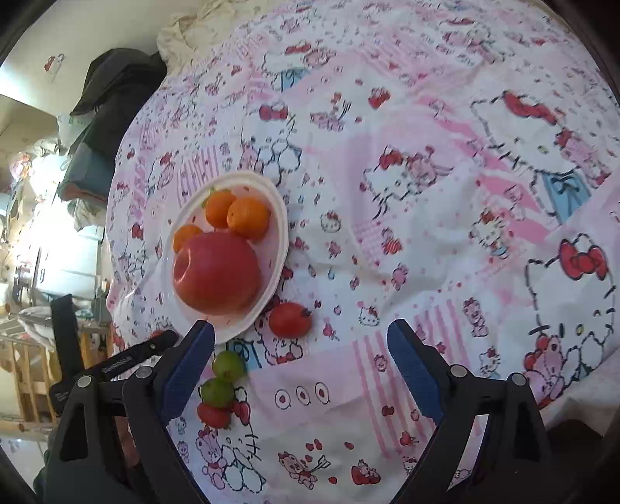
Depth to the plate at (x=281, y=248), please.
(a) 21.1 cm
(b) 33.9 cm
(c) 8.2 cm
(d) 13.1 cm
(a)
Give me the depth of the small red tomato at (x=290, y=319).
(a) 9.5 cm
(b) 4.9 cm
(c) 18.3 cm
(c)
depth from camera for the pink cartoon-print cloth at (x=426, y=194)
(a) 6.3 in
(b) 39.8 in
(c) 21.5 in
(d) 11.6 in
(a)
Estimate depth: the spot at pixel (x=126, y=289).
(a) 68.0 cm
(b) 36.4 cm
(b)
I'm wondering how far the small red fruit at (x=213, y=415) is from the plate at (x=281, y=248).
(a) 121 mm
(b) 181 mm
(b)
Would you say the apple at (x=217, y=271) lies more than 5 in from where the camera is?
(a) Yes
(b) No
(a)
